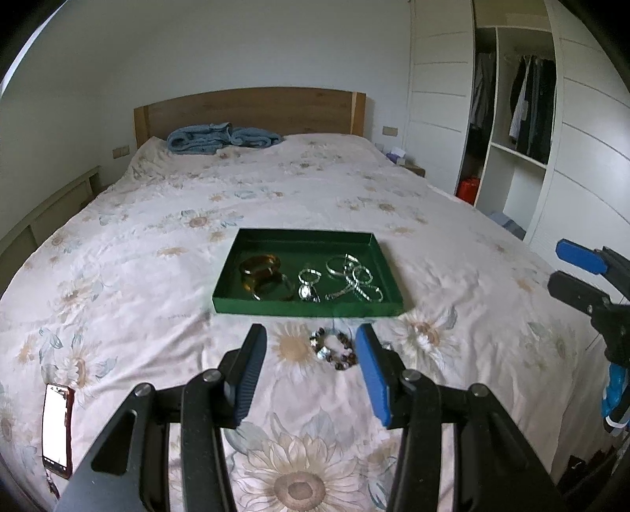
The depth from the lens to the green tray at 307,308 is 36 cm.
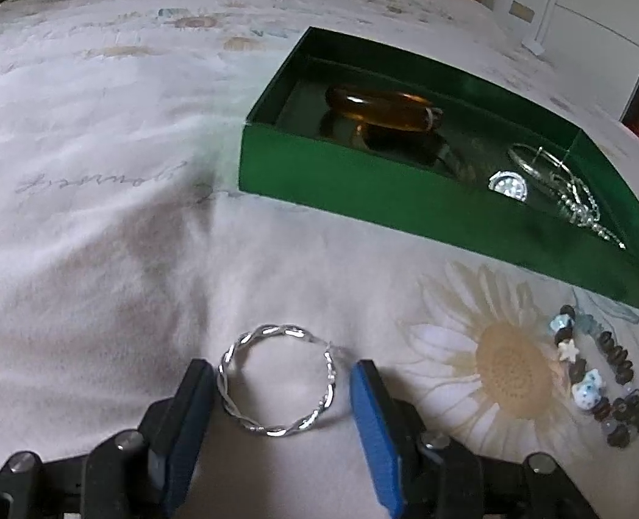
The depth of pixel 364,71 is 31 cm.
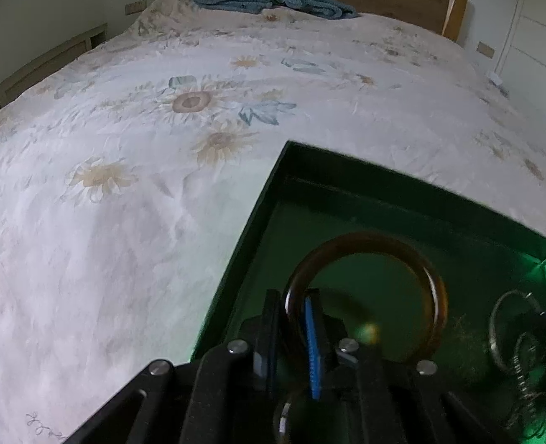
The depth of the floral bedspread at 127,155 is 21 cm.
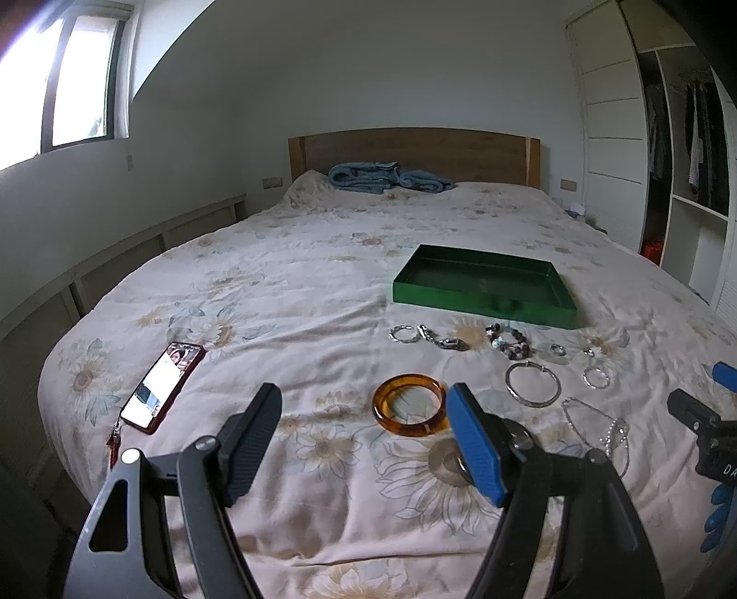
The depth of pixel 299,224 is 107 cm.
